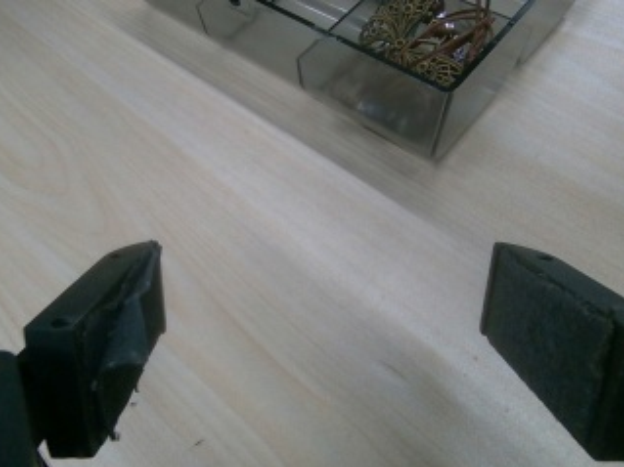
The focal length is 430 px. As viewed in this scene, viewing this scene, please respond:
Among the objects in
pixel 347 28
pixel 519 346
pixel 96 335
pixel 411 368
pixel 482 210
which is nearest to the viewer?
pixel 96 335

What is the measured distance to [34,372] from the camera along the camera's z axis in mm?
61

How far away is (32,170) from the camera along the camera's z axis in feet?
0.597

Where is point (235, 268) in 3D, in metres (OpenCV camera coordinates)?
(-0.028, 0.013, 0.152)

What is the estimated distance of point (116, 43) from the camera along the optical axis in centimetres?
21.5

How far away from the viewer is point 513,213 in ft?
0.505

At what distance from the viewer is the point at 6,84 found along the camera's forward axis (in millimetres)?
210

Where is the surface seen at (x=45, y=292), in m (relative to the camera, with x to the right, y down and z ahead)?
(-0.101, 0.022, 0.155)

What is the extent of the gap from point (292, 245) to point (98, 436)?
96mm

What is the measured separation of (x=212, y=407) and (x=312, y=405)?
32 mm

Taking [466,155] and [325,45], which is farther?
[466,155]

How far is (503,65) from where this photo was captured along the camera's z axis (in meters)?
0.156

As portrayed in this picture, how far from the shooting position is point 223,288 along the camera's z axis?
0.490ft

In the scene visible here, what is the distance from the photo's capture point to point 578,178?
158mm

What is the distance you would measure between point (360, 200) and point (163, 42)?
0.451ft

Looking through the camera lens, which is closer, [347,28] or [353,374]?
[353,374]

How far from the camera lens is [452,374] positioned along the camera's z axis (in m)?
0.132

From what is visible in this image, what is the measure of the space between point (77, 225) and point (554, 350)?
0.546 ft

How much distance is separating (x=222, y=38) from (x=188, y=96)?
35 mm

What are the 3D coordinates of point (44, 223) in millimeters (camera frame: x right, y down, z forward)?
(-112, -4, 169)

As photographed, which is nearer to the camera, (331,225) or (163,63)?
(331,225)

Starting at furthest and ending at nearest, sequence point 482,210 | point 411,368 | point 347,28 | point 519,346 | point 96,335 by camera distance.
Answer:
point 347,28 > point 482,210 > point 411,368 > point 519,346 > point 96,335

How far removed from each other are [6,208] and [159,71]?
0.307ft
